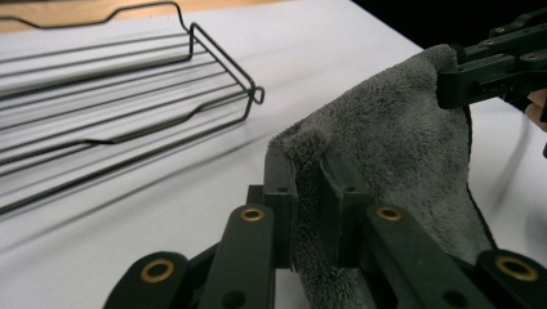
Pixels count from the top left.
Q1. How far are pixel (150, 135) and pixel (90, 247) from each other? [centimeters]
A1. 9.8

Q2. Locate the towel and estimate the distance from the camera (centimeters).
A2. (394, 148), 15.7 centimeters

